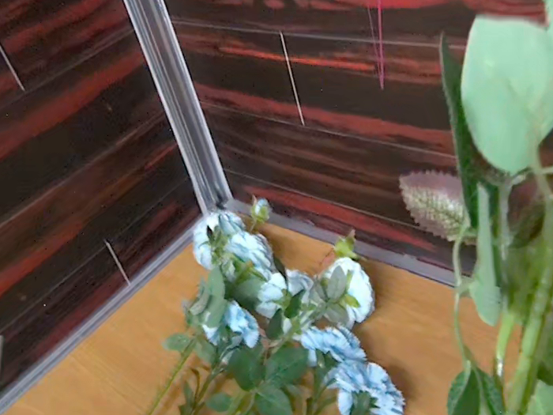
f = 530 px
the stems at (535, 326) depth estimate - 14 cm
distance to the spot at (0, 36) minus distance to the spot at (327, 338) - 12 cm
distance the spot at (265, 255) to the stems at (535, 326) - 54 cm
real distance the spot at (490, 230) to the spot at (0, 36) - 67 cm
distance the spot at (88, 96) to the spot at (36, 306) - 28 cm
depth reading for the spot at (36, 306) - 76 cm
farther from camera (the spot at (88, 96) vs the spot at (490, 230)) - The spot at (88, 96)
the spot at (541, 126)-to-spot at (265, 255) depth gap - 53 cm
